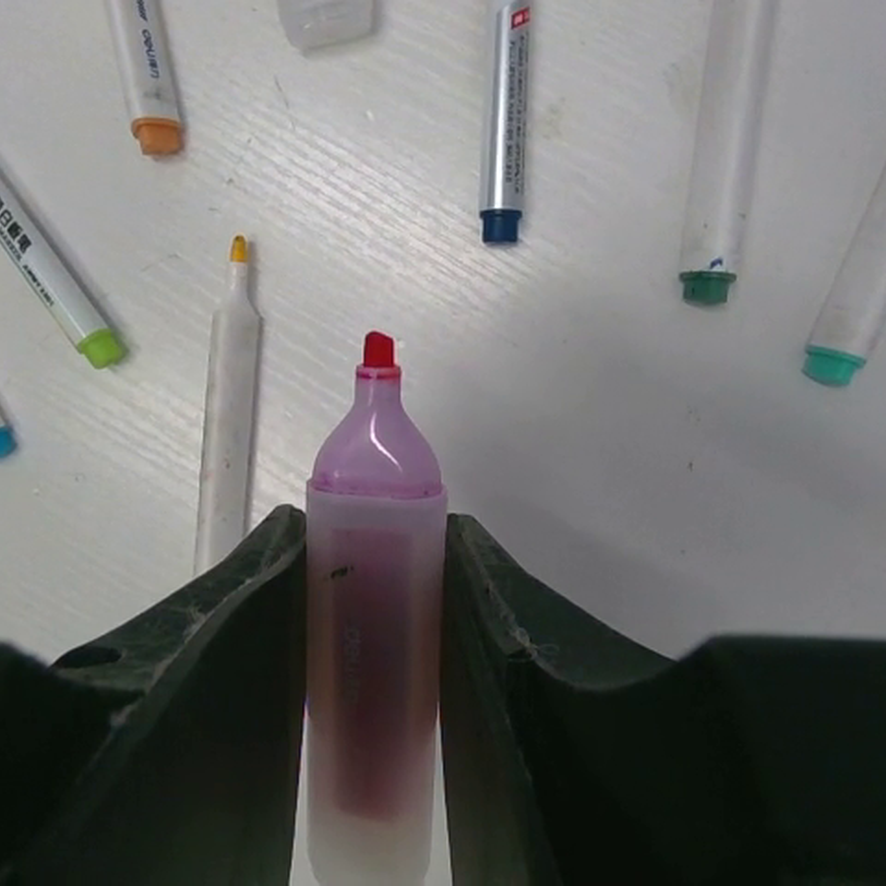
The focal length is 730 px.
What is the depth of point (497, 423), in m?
0.19
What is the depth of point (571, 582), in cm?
19.5
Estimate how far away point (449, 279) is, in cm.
18.9
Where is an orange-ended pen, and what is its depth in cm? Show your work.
Location: (155, 133)
Edge pixels: (123, 80), (172, 70)
Size in pixels = sqrt((172 - 123)^2 + (80 - 70)^2) = 50 px
Actual size: about 1.3 cm
Distance from the camera = focal length * actual size / size in pixels = 730 * 1.3 / 50 = 19.0 cm
